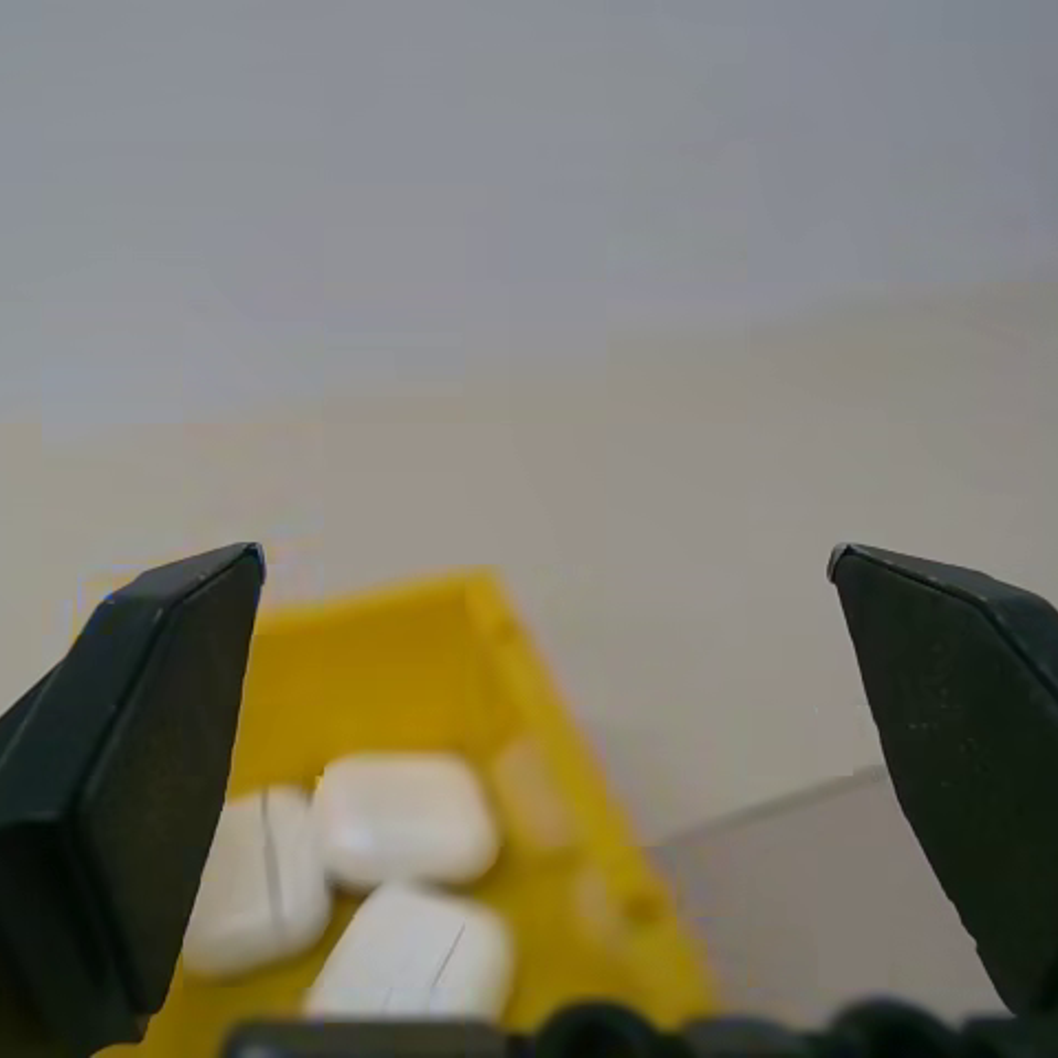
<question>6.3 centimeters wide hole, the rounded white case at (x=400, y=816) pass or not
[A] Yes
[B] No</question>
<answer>A</answer>
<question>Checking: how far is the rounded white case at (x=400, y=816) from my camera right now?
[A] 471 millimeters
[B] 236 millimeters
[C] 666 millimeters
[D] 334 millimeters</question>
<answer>B</answer>
